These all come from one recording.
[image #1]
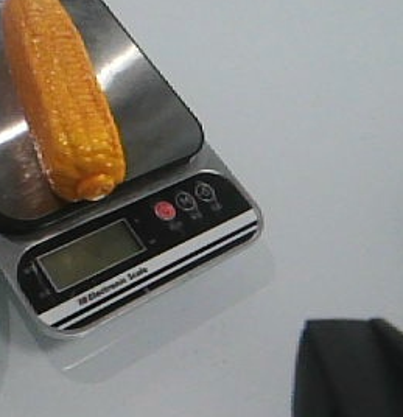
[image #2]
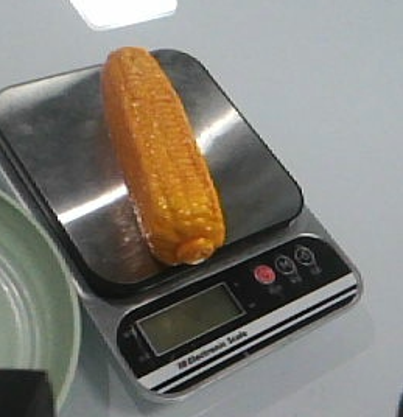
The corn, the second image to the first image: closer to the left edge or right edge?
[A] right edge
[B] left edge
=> [B]
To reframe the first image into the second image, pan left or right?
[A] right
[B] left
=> [B]
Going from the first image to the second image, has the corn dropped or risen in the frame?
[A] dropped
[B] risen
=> [A]
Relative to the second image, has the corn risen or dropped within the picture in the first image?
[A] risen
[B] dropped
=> [A]
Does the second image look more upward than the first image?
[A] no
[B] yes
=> [B]
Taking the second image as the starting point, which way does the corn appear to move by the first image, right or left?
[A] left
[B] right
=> [A]
